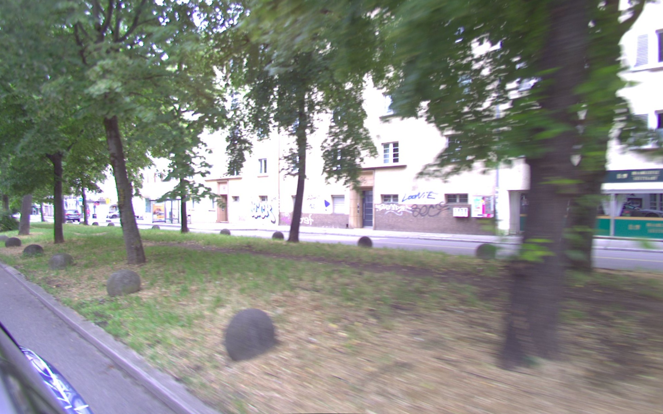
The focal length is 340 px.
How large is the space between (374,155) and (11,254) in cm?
1144

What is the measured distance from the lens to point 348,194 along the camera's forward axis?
2257 centimetres

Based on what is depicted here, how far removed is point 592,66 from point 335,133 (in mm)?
6741

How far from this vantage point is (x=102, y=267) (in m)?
7.64

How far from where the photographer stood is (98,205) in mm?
57981

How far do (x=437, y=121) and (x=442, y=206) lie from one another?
46.9 ft

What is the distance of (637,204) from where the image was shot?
17050 millimetres

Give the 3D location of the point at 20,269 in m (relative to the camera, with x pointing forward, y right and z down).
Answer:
(7.99, -7.09, 1.44)

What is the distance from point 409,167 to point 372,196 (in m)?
3.64

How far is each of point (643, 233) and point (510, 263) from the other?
479cm

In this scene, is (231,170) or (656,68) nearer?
(656,68)

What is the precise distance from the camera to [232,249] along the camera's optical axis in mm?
9793

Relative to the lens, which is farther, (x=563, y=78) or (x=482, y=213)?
(x=482, y=213)

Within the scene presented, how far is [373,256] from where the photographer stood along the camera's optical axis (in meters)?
7.56

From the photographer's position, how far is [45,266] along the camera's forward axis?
8.21 m

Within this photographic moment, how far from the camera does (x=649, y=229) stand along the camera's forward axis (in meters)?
2.42

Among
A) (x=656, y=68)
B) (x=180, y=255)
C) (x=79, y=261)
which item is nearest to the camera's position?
(x=656, y=68)

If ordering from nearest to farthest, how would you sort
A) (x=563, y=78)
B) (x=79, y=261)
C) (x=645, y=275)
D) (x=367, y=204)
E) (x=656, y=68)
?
(x=656, y=68), (x=563, y=78), (x=645, y=275), (x=79, y=261), (x=367, y=204)

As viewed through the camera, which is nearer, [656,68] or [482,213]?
[656,68]

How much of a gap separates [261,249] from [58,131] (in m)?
5.98

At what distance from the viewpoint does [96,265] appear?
25.1 ft

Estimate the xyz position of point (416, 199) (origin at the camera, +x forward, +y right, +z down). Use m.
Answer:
(19.39, 5.07, -0.37)

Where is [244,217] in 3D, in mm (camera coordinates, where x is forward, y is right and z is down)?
(30145, -7163, 981)
